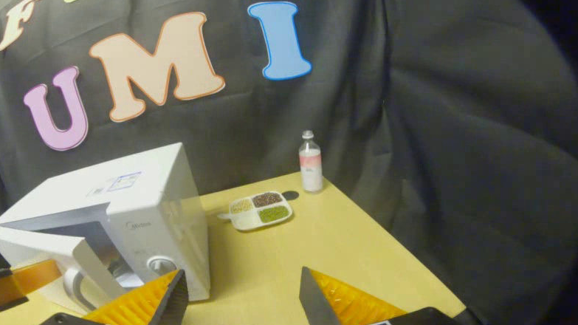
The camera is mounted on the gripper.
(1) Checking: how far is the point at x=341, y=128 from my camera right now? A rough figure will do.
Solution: 81 centimetres
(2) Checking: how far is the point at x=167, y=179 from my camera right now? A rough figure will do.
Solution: 31 centimetres
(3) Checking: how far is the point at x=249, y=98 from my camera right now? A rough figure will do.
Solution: 68 centimetres
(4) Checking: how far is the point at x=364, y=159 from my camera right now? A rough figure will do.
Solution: 89 centimetres
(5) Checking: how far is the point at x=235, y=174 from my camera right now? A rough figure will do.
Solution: 75 centimetres
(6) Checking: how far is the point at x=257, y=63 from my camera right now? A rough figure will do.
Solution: 64 centimetres
